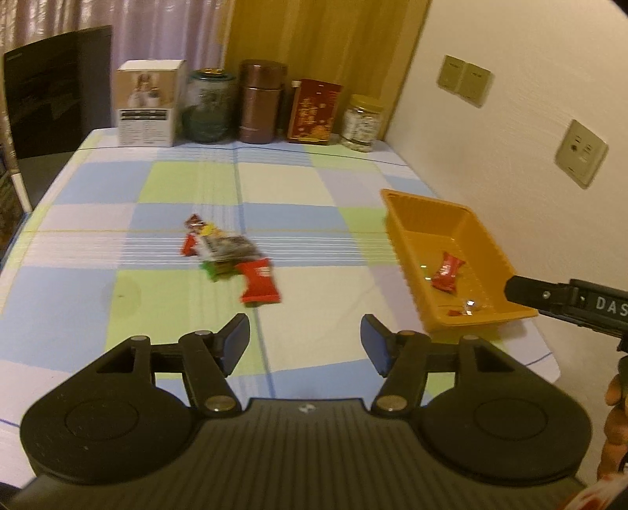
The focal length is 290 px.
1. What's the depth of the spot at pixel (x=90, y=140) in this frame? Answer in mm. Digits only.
549
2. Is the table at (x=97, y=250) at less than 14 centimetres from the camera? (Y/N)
N
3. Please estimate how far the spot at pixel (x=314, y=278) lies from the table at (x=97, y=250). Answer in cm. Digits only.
31.4
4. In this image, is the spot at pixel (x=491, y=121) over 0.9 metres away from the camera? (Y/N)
N
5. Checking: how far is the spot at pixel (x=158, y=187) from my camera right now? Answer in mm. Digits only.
475
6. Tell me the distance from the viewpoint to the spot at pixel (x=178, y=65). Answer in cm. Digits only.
48.7
